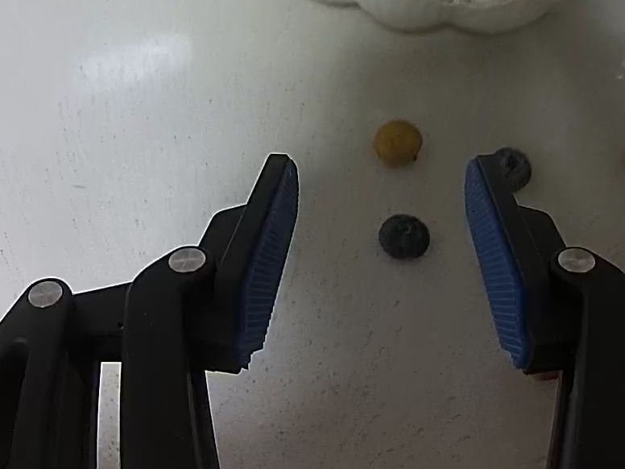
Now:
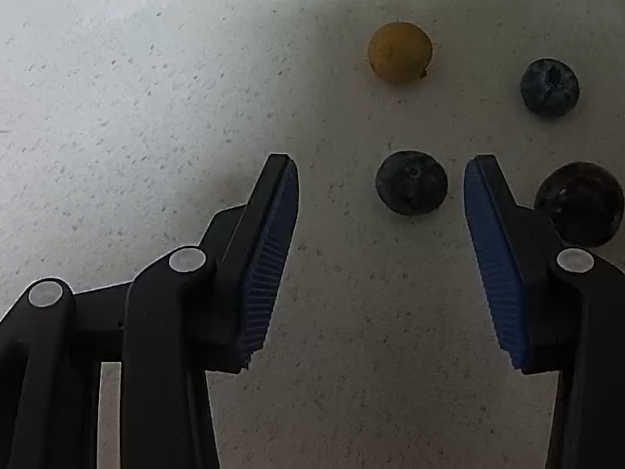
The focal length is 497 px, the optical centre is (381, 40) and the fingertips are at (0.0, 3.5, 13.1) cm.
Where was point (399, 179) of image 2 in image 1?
[395, 234]
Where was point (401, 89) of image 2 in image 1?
[398, 170]
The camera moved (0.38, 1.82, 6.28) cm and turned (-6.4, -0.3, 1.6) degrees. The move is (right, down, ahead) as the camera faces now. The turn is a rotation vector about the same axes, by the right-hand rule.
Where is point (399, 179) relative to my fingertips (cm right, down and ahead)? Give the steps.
Match in image 1: (395, 234)
Lens distortion: small
Corrected for the turn = (395, 234) rotated by (6.4, 0.3, -1.6) degrees = (402, 172)
Disparity in y = 172 - 179 = -7 px, too small to triangulate
Depth ≈ 14.8 cm
Right of the camera = (x - centre x) × depth / focal length = (399 - 381) × 14.8 / 497 = 0.5 cm
Down from the camera = (y - centre y) × depth / focal length = (179 - 40) × 14.8 / 497 = 4.1 cm
From the fingertips = (right, down, depth) - fingertips = (0.5, 4.1, 14.8) - (0.0, 3.5, 13.1) = (0.5, 0.6, 1.7) cm
Between the fingers? maybe
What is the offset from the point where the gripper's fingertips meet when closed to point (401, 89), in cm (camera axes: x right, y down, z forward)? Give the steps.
Match in image 1: (398, 170)
Lens distortion: too large to triangulate
Depth ≈ 18.2 cm
Right of the camera = (x - centre x) × depth / focal length = (401 - 381) × 18.2 / 497 = 0.7 cm
Down from the camera = (y - centre y) × depth / focal length = (89 - 40) × 18.2 / 497 = 1.8 cm
From the fingertips = (right, down, depth) - fingertips = (0.7, 1.8, 18.2) - (0.0, 3.5, 13.1) = (0.7, -1.7, 5.1) cm
Between the fingers? no
